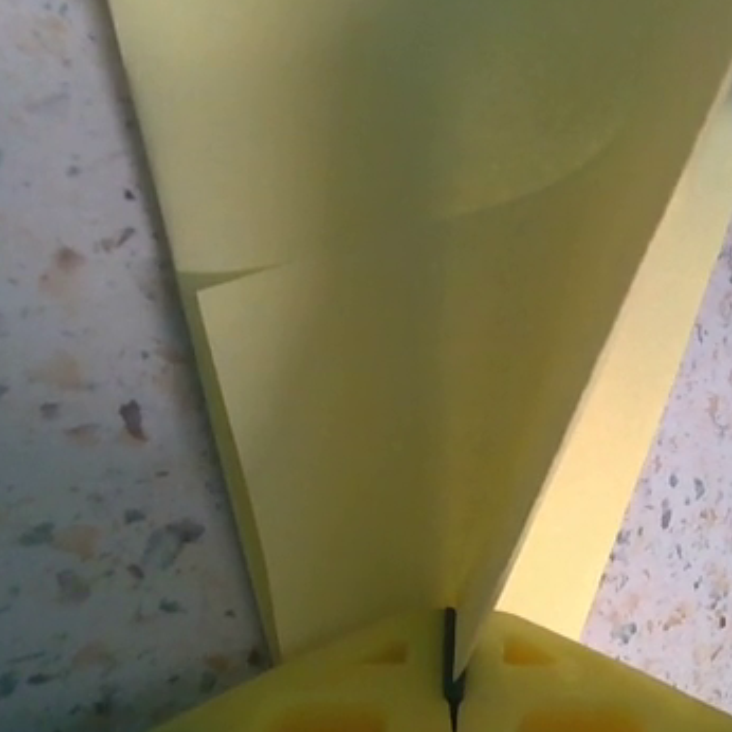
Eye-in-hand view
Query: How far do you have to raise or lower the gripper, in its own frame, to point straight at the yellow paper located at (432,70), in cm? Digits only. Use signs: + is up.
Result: 6
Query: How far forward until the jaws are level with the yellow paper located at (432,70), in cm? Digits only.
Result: 3
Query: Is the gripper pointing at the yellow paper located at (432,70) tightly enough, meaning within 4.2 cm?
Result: no
